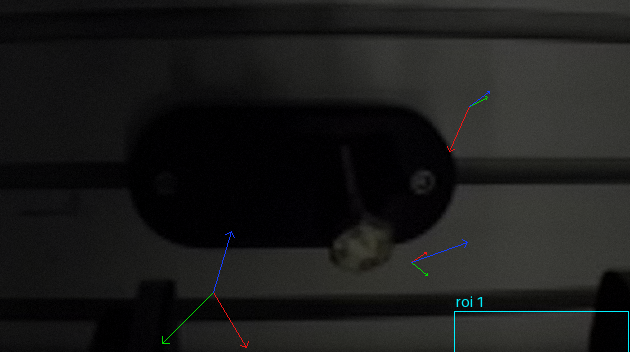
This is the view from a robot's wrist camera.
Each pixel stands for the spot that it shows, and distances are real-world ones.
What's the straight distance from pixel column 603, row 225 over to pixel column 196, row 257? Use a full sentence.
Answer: The estimated distance from pixel column 196, row 257 to pixel column 603, row 225 is 14.4 cm.
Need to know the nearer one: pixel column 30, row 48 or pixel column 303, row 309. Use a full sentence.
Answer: Weighing pixel column 30, row 48 against pixel column 303, row 309 for camera distance, the nearer is pixel column 30, row 48.
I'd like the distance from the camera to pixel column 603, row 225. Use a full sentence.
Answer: The estimated depth of pixel column 603, row 225 from the camera is 30.2 cm.
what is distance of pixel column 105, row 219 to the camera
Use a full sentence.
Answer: Pixel column 105, row 219 appears at a camera distance of 28.4 cm.
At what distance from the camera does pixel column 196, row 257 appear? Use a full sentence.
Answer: Along the camera's viewing axis, pixel column 196, row 257 is 28.9 cm out.
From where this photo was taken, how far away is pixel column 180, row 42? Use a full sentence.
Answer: The distance from the camera to pixel column 180, row 42 is 26.7 cm.
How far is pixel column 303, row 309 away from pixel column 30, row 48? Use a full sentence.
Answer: Taking depth into account, pixel column 303, row 309 and pixel column 30, row 48 are 13.0 cm apart.
